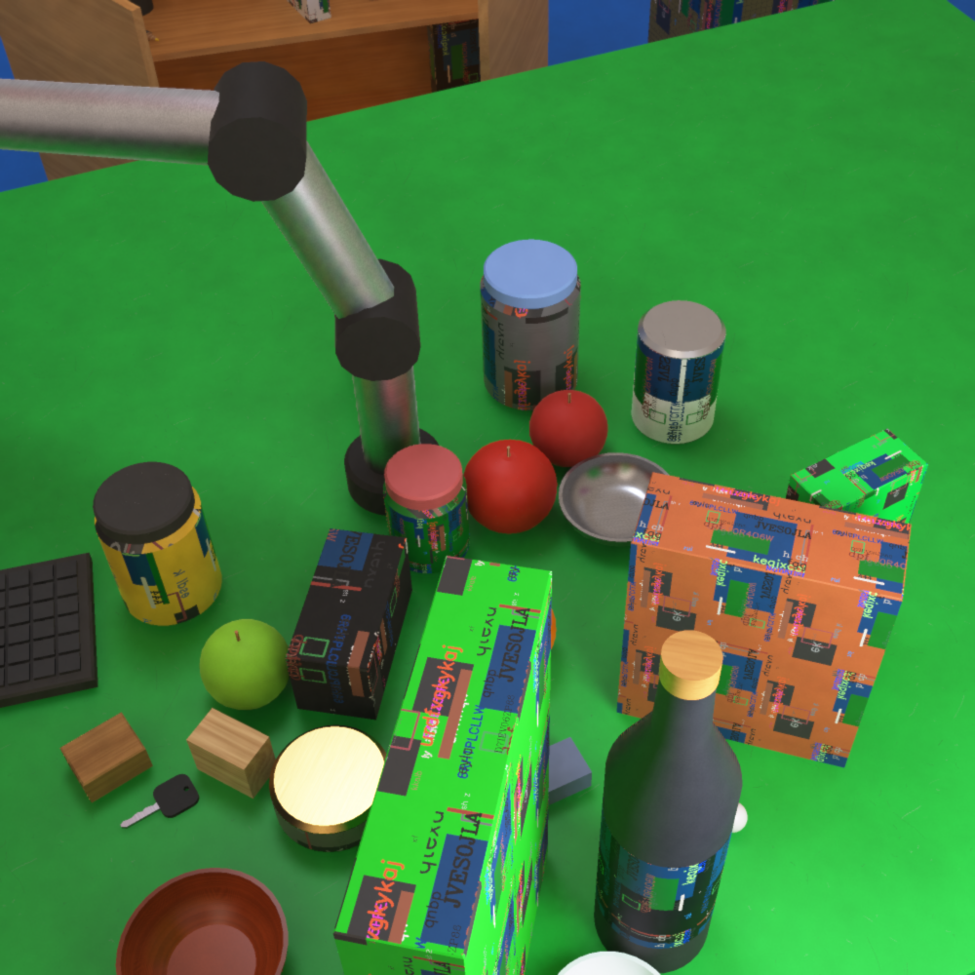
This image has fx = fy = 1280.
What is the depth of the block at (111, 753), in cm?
87.1
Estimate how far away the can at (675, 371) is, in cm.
112.0
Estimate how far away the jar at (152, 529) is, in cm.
101.6
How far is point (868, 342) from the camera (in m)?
1.229
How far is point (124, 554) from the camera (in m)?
0.955
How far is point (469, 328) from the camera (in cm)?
126.0
